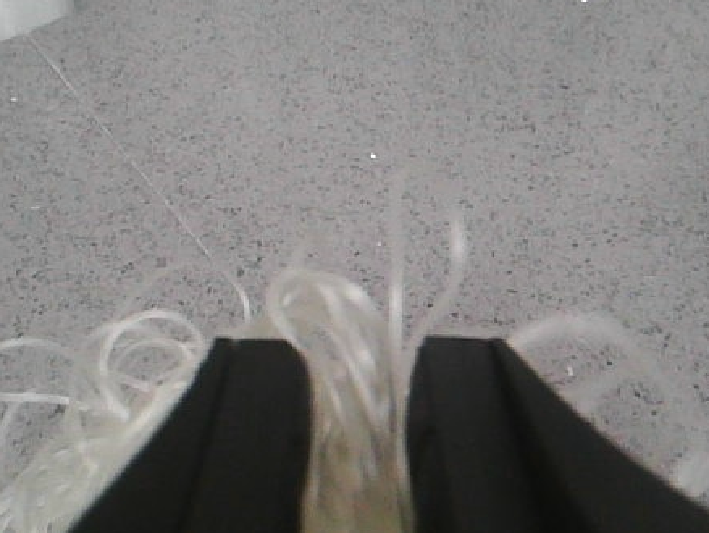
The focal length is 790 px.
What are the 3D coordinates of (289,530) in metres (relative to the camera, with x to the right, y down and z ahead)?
(-0.006, 0.025, 0.078)

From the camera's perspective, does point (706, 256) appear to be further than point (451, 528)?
Yes

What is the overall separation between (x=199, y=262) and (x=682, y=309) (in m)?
0.19

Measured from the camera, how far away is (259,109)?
0.39 meters

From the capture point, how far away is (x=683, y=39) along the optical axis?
430mm

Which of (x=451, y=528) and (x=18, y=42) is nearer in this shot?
(x=451, y=528)

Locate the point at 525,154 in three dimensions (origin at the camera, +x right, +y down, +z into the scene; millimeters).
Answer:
(81, -53, 370)

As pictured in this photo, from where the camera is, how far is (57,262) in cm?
32.7

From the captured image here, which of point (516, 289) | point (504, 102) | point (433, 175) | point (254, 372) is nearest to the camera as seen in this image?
point (254, 372)

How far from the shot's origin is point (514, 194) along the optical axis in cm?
35.3

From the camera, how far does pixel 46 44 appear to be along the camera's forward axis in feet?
1.39

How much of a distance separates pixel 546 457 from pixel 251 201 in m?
0.28

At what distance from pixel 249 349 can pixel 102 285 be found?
0.23 metres

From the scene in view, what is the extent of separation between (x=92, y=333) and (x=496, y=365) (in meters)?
0.23

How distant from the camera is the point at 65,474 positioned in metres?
0.26

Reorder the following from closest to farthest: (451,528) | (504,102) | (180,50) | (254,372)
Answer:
(451,528), (254,372), (504,102), (180,50)

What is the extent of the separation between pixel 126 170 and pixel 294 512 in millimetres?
305

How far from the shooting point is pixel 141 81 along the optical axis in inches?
15.90

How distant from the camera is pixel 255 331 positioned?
0.31 metres

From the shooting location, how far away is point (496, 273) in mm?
324

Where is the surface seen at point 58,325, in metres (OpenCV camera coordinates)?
(-0.113, 0.022, 0.307)

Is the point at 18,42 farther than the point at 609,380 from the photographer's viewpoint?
Yes

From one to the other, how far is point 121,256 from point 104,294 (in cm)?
2.0
